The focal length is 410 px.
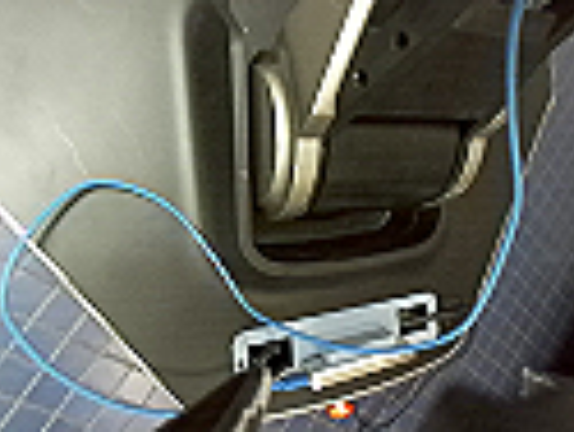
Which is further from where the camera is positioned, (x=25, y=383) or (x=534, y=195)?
(x=534, y=195)

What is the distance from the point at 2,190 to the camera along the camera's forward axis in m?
0.273

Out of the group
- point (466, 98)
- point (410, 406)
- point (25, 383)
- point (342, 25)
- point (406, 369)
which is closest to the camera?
point (342, 25)

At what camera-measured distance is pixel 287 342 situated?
34.8 cm

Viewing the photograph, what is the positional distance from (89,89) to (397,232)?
0.957 feet

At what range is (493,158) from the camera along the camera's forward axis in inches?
17.29

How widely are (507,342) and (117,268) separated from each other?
995mm

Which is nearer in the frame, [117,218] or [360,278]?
[117,218]

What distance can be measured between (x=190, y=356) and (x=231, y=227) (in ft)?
0.340

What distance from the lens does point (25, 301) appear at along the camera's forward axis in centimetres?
55.5

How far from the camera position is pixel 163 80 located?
1.025ft

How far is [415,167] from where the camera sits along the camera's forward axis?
0.296 m

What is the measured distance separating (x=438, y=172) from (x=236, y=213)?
0.155 meters

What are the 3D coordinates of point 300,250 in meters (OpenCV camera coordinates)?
(0.013, 0.031, 0.364)

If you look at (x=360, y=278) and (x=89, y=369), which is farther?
(x=89, y=369)

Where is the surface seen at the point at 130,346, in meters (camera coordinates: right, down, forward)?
(-0.111, 0.094, 0.300)

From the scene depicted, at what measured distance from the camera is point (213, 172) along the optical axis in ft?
1.033

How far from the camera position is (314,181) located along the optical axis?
0.891 ft

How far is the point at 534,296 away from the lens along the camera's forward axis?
1.005 meters

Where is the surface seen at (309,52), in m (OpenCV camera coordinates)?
(0.014, -0.098, 0.249)

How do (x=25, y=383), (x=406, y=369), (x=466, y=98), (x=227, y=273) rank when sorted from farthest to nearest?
(x=25, y=383) → (x=406, y=369) → (x=227, y=273) → (x=466, y=98)

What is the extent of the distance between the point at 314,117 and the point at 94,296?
19.3 cm

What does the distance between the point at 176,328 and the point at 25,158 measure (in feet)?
0.503
